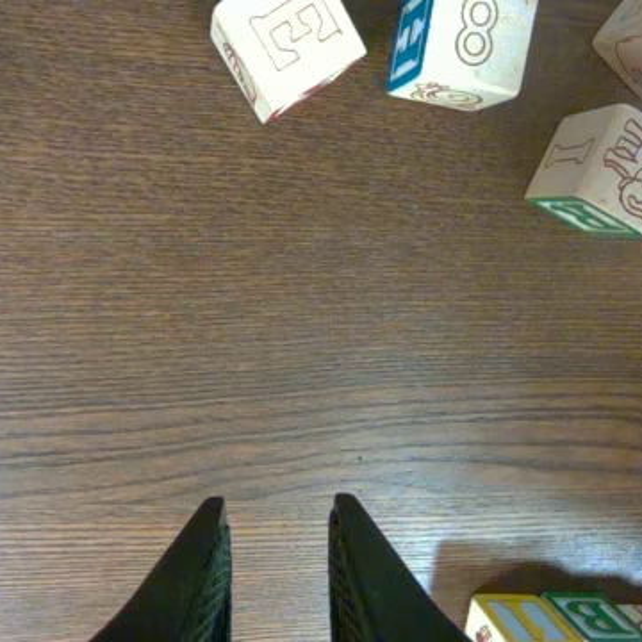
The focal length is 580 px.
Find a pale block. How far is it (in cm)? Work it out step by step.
Position in the image: (614, 161)
Edges: (580, 227), (639, 113)
Apparent size = sqrt((639 - 580)^2 + (227 - 113)^2) = 128 px
Real size ≈ 3.9 cm
Depth = focal length * real size / apparent size = 580 * 3.9 / 128 = 17.7 cm
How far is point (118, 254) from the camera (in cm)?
18.5
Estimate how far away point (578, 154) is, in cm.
18.1
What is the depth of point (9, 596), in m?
0.20
